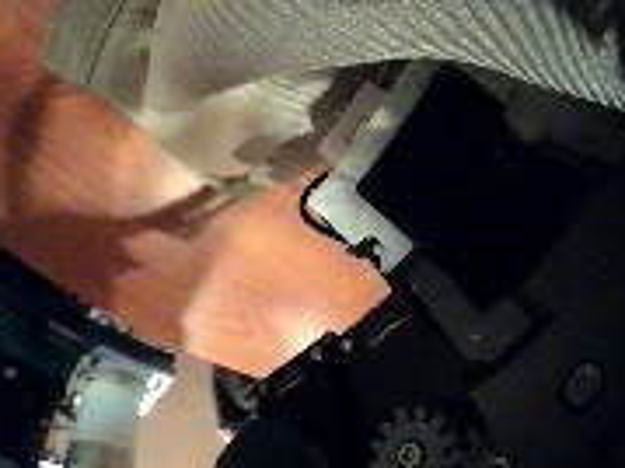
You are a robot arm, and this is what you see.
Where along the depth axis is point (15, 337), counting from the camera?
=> Estimated at 22.5 centimetres.
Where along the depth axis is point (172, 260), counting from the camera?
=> Estimated at 22.8 centimetres.
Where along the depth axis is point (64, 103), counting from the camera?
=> Estimated at 13.3 centimetres.
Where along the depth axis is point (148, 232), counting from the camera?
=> Estimated at 20.8 centimetres.
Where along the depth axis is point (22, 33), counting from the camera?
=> Estimated at 8.6 centimetres.
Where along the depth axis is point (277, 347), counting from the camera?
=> Estimated at 32.7 centimetres.
